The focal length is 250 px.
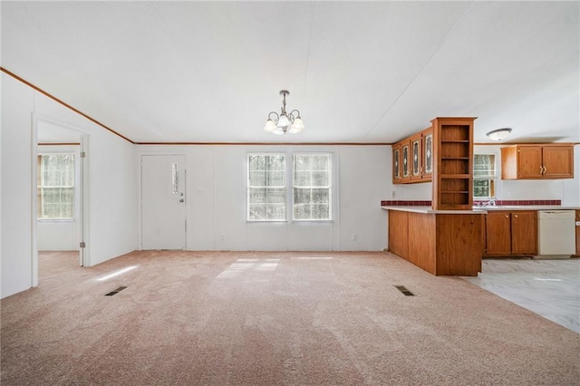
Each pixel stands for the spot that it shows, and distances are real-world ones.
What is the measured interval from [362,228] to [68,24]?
5.26 meters

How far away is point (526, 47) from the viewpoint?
2.27 metres

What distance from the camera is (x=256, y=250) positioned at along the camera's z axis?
5414mm

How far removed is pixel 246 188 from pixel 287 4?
13.1 feet

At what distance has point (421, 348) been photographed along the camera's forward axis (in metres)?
1.88

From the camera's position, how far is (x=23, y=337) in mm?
2016

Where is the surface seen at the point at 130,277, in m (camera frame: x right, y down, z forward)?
(-2.25, 1.20, 3.56)

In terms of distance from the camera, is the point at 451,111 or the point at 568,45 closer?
the point at 568,45

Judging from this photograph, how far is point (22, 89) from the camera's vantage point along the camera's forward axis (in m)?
2.92

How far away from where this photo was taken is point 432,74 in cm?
270

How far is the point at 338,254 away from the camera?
5.13 m

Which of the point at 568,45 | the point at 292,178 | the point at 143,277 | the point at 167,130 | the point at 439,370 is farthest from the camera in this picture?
the point at 292,178

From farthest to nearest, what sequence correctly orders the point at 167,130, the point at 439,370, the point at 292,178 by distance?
the point at 292,178 → the point at 167,130 → the point at 439,370

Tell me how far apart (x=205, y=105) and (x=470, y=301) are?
405 centimetres

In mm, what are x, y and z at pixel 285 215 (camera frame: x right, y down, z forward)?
(-89, 487, 5516)

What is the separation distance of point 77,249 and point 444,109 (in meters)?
7.38

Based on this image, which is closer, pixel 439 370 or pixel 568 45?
pixel 439 370

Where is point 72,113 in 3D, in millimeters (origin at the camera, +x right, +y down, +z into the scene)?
(-3225, -1178, 3734)

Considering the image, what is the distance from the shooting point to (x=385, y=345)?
1.91 metres

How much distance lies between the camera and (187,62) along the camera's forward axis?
249 centimetres

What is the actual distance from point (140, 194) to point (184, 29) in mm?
4372

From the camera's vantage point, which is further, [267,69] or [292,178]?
[292,178]

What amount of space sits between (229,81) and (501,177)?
20.1ft
